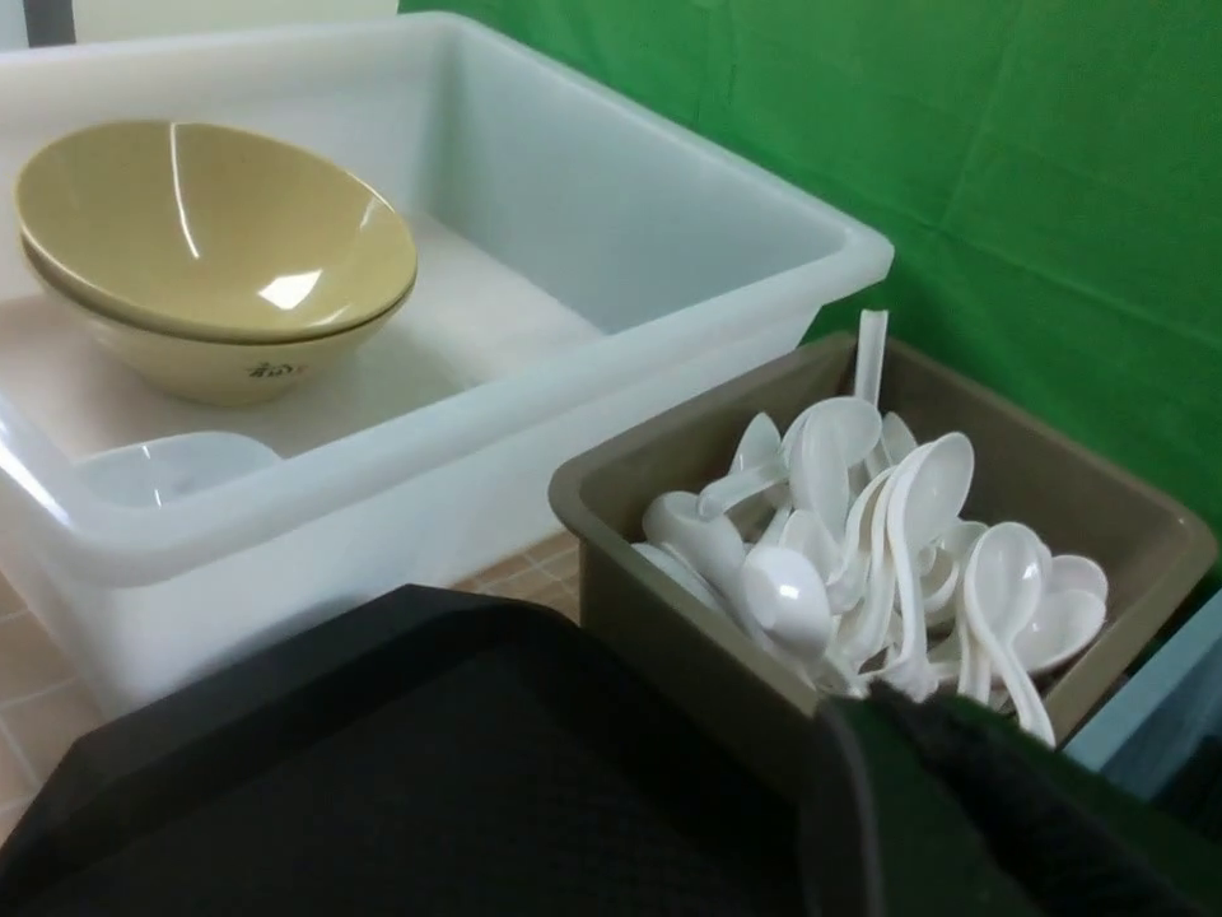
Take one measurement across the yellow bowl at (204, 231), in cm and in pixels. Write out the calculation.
True size ≈ 21.5 cm
Opposite edges: (20, 220), (413, 246)
Size in the image = sqrt((413 - 20)^2 + (246 - 220)^2) = 394 px
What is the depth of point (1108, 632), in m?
0.53
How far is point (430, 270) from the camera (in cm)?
85.6
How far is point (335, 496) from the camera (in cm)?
42.4
